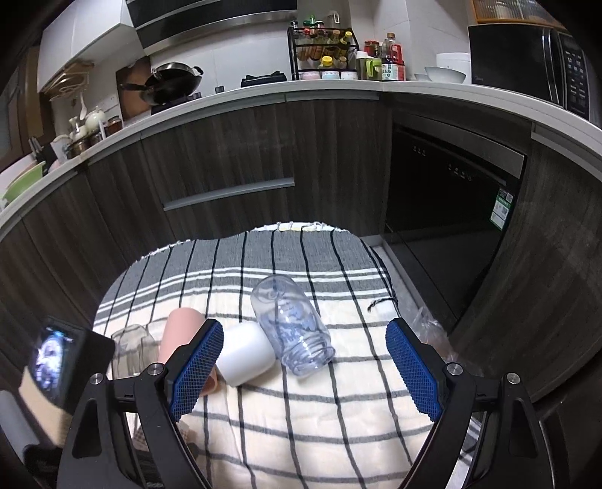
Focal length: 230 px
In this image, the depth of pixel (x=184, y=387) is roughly 2.6 inches.
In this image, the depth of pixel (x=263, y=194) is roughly 36.0 inches.
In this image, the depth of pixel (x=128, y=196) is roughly 31.3 inches.
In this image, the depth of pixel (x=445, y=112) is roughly 17.2 inches.
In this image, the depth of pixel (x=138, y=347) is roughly 10.8 inches.
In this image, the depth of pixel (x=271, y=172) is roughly 34.0 inches.
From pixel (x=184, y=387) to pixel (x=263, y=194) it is 35.9 inches.
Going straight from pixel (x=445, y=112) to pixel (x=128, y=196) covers 48.2 inches.
